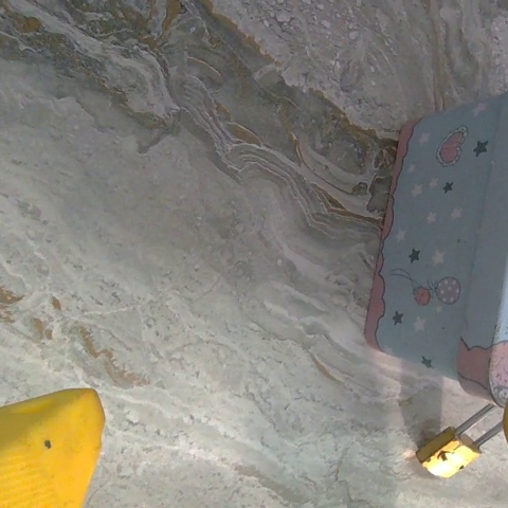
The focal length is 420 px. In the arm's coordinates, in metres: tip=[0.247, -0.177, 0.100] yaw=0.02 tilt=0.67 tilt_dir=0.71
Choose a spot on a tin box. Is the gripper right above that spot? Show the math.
Tin box: pixel (481, 234)
Where the gripper would land: (188, 334)
Offset right in the picture ≈ 0.098 m
Offset up in the picture ≈ 0.040 m
Picture right, in the arm's axes = (cos(yaw), sin(yaw)) = (cos(0.02), sin(0.02)) = (1.000, 0.020)
Picture up, in the arm's axes = (-sin(yaw), cos(yaw)) = (-0.020, 1.000)
Move = offset right · picture right + offset up · picture up = 0.098 · (1.000, 0.020) + 0.040 · (-0.020, 1.000) = (0.097, 0.042) m
New position = tip + move = (0.247, -0.177) + (0.097, 0.042) = (0.344, -0.135) m
Distance to move = √(0.097² + 0.042²) = 0.106 m
Lined up (within 0.02 m)? 0.106 ≥ 0.02, so no
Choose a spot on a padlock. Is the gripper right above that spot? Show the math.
Padlock: pixel (450, 453)
Where the gripper would land: (188, 334)
Offset right in the picture ≈ 0.138 m
Offset up in the picture ≈ -0.079 m
Picture right, in the arm's axes = (cos(yaw), sin(yaw)) = (cos(0.02), sin(0.02)) = (1.000, 0.020)
Picture up, in the arm's axes = (-sin(yaw), cos(yaw)) = (-0.020, 1.000)
Move = offset right · picture right + offset up · picture up = 0.138 · (1.000, 0.020) + (-0.079) · (-0.020, 1.000) = (0.140, -0.076) m
New position = tip + move = (0.247, -0.177) + (0.140, -0.076) = (0.387, -0.253) m
Distance to move = √(0.140² + (-0.076)²) = 0.159 m
Lined up (within 0.02 m)? 0.159 ≥ 0.02, so no
